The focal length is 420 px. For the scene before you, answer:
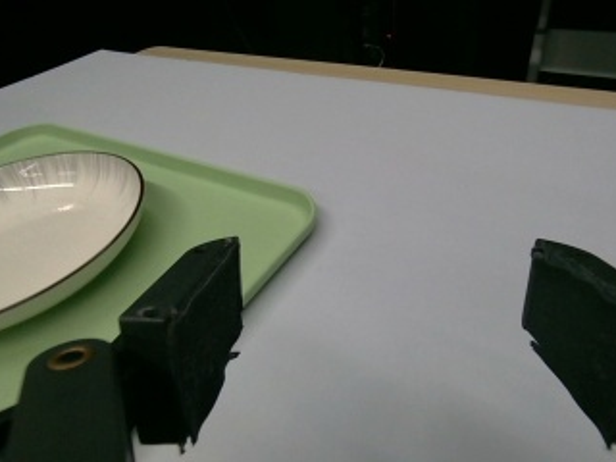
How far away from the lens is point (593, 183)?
0.924 feet

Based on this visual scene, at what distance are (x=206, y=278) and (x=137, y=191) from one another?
0.249m

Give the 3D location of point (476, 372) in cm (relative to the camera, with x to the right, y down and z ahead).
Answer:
(8.0, 6.7, 19.2)

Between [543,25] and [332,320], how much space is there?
1.647m

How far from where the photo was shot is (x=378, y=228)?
281mm

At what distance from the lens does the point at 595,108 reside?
357 mm

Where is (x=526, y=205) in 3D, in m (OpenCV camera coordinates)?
(0.149, -0.018, 0.274)

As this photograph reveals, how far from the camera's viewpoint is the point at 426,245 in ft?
0.856

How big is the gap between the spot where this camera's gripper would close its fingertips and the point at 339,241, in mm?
167

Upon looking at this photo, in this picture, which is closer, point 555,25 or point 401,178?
point 401,178

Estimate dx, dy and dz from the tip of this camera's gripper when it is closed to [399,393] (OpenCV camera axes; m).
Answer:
(0.025, 0.070, 0.081)

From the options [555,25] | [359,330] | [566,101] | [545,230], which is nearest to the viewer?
[359,330]

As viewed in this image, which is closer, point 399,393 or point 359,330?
point 399,393

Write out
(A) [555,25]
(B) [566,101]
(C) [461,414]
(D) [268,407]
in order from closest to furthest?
(C) [461,414] → (D) [268,407] → (B) [566,101] → (A) [555,25]

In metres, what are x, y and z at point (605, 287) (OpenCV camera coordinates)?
(0.053, 0.010, 0.070)

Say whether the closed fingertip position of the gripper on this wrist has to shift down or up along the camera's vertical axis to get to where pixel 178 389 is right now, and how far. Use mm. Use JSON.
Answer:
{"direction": "down", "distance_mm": 19}

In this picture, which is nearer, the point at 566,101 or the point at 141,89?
the point at 566,101

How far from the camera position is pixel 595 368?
7.2cm

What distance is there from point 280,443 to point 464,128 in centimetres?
29.9

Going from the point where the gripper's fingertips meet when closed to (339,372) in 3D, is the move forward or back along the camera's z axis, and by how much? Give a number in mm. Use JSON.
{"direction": "forward", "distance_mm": 95}

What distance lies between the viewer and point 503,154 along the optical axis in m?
0.322

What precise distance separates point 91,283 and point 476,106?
35.5 centimetres

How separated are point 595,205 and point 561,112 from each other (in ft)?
0.453

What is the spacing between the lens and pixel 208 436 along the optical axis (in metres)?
0.194

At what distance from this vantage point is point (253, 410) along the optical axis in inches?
7.86

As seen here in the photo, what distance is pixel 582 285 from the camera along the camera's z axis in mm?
75

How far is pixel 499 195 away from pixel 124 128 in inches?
15.37
